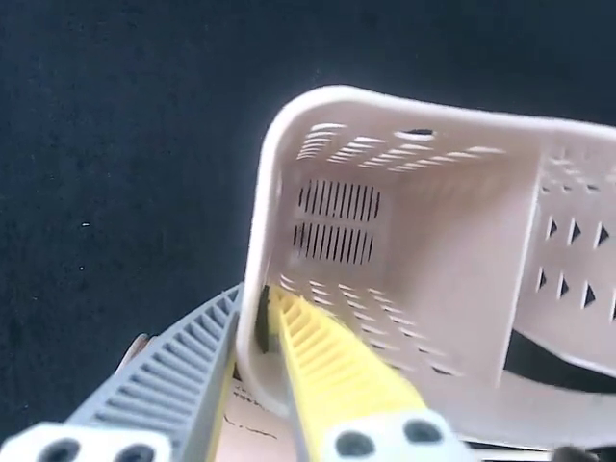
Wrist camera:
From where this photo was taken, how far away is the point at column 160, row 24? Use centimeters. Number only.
25.0
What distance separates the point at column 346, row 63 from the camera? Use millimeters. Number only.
254
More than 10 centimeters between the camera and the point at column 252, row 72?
yep
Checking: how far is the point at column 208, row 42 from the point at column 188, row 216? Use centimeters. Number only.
10.0
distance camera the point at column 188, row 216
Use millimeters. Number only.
244
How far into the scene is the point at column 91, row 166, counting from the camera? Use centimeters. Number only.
24.3
